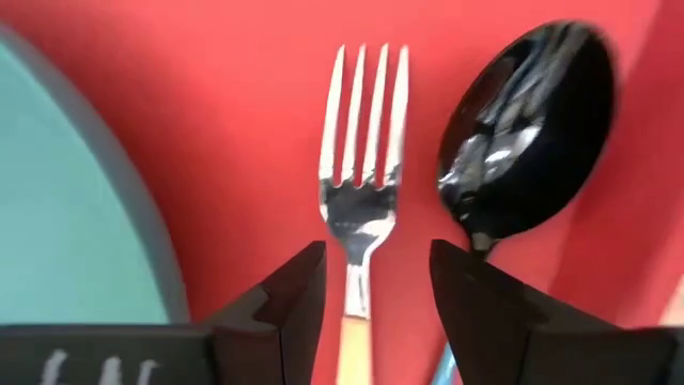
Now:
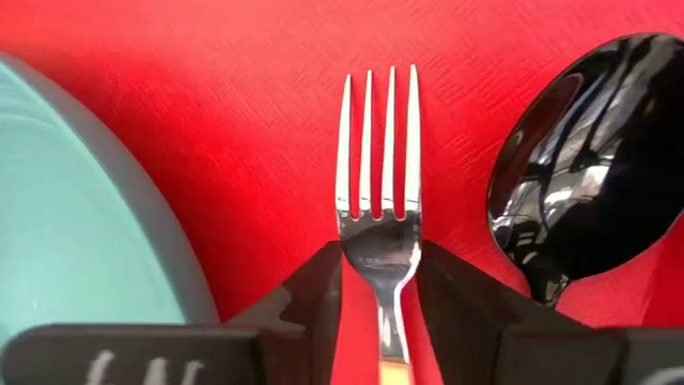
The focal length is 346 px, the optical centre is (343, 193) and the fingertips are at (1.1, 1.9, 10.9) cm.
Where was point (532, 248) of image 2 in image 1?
[473, 205]
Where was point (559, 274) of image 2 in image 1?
[494, 230]
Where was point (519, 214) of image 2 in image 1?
[465, 173]
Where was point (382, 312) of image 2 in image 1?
[351, 273]
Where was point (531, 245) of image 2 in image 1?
[472, 203]
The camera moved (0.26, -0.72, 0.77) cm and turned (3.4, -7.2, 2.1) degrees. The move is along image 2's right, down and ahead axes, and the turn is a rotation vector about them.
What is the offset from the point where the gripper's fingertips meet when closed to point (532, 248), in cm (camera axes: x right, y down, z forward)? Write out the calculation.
Same point in image 1: (473, 205)
Lens distortion: small
Corrected for the turn = (473, 205) rotated by (-3.4, 7.2, -2.1) degrees = (527, 221)
Parallax in y = 221 - 248 = -27 px
Pixels from centre = 221 - 193 = 28 px
Depth = (focal length · move down - pixels from centre · move ahead) / parallax = (346 · (-0.72) - 28 · 0.77) / (-27) = (-249.12 - 21.56) / (-27) = -270.68 / (-27) = 10.0 cm
Right of the camera = (x - centre x) · depth / focal length = (532 - 343) · 10.0 / 346 = 5.5 cm
Down from the camera = (y - centre y) · depth / focal length = (248 - 193) · 10.0 / 346 = 1.6 cm
From the fingertips = (right, down, depth) - fingertips = (5.5, 1.6, 10.0) - (1.1, 1.9, 10.9) = (4.4, -0.3, -0.9) cm
Between the fingers? maybe
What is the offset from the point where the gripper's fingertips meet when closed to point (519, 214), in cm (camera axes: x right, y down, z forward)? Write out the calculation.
Same point in image 1: (465, 173)
Lens distortion: small
Corrected for the turn = (465, 173) rotated by (-3.4, 7.2, -2.1) degrees = (516, 188)
Parallax in y = 188 - 214 = -26 px
Pixels from centre = 188 - 193 = -5 px
Depth = (focal length · move down - pixels from centre · move ahead) / parallax = (346 · (-0.72) - (-5) · 0.77) / (-26) = (-249.12 - (-3.85)) / (-26) = -245.27 / (-26) = 9.4 cm
Right of the camera = (x - centre x) · depth / focal length = (519 - 343) · 9.4 / 346 = 4.8 cm
Down from the camera = (y - centre y) · depth / focal length = (214 - 193) · 9.4 / 346 = 0.6 cm
From the fingertips = (right, down, depth) - fingertips = (4.8, 0.6, 9.4) - (1.1, 1.9, 10.9) = (3.7, -1.3, -1.5) cm
Between the fingers? maybe
